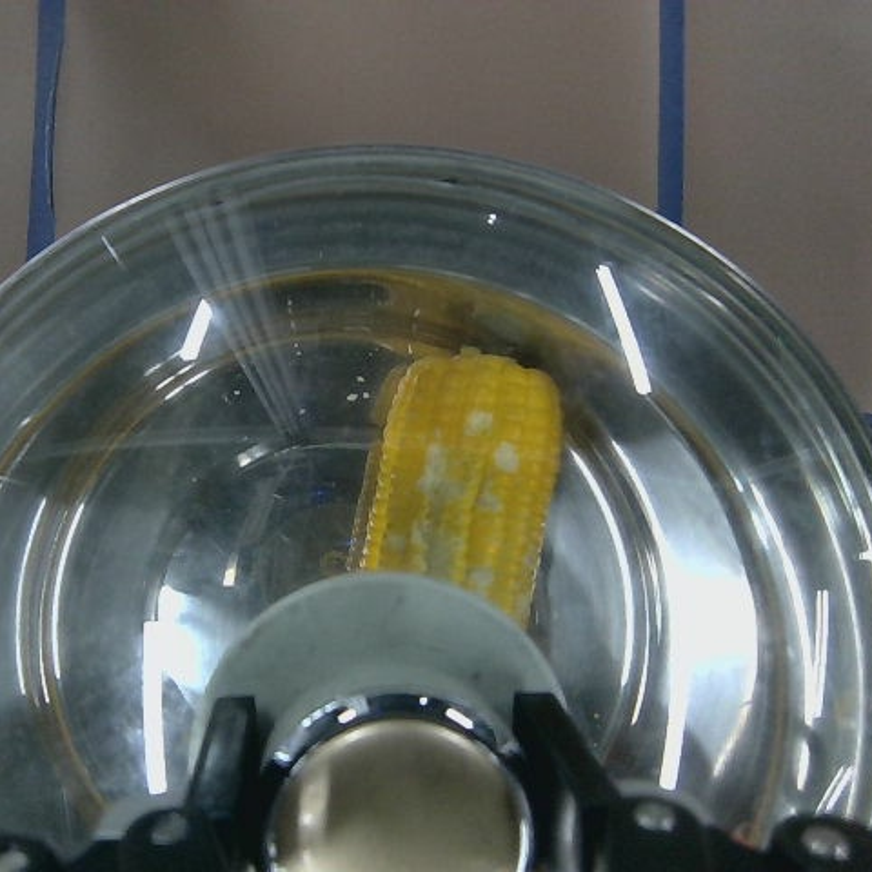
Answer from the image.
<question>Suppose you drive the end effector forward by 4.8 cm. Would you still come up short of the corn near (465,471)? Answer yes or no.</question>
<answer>yes</answer>
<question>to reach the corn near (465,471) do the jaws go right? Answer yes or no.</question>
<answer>yes</answer>
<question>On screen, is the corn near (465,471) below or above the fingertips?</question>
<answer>The corn near (465,471) appears above the fingertips in the picture.</answer>
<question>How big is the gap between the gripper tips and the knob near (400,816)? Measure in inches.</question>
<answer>1.4 in away.</answer>
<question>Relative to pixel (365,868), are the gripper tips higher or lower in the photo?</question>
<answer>The gripper tips are higher in the photo.</answer>
